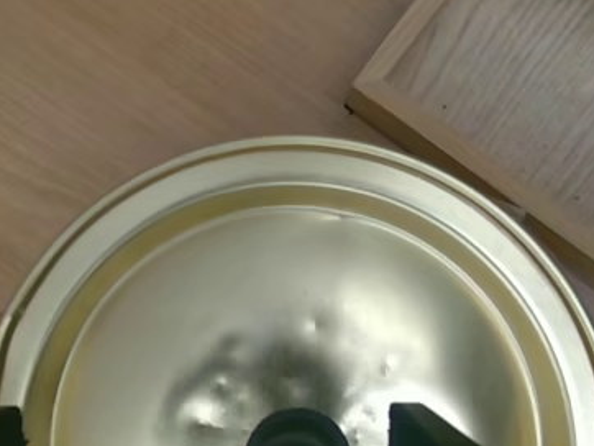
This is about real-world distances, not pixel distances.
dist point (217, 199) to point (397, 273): 0.052 m
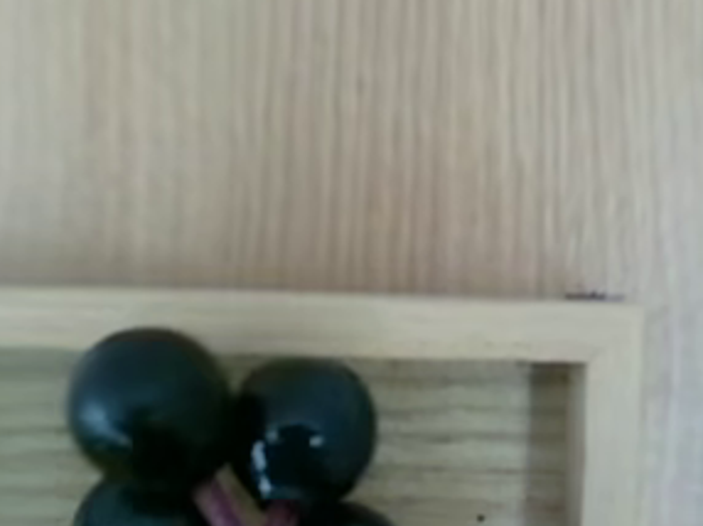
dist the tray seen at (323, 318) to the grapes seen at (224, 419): 0.023 m
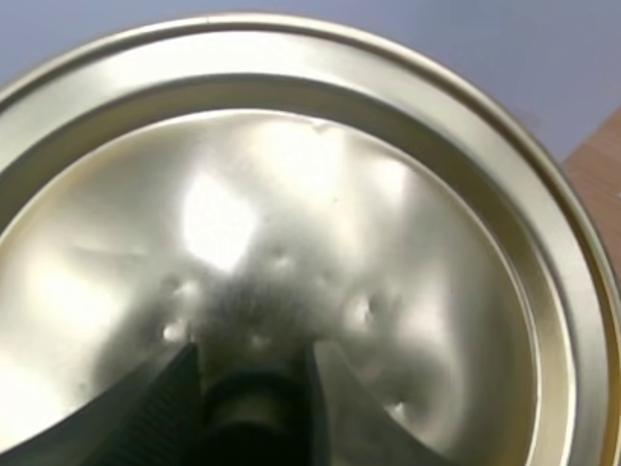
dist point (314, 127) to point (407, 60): 0.028 m
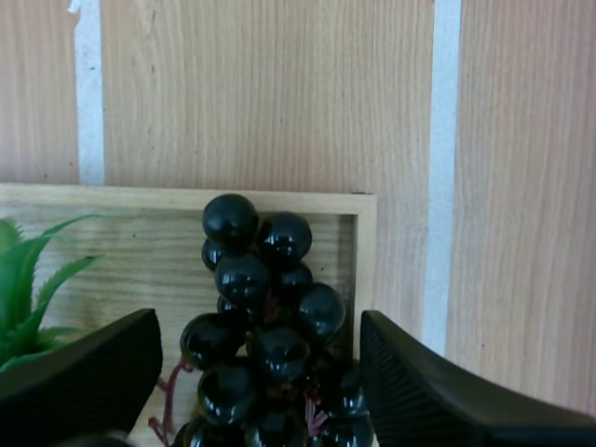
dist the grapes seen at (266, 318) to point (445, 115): 0.121 m
